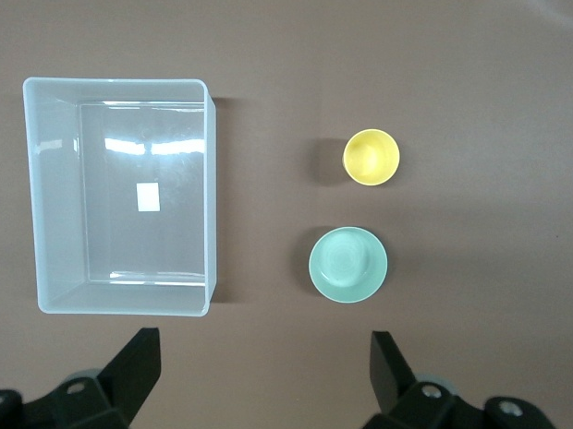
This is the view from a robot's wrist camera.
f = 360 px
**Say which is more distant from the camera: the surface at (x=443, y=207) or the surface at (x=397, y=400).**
surface at (x=443, y=207)

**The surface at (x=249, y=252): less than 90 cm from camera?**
Yes.

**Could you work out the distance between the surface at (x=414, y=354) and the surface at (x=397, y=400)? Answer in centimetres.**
55.6

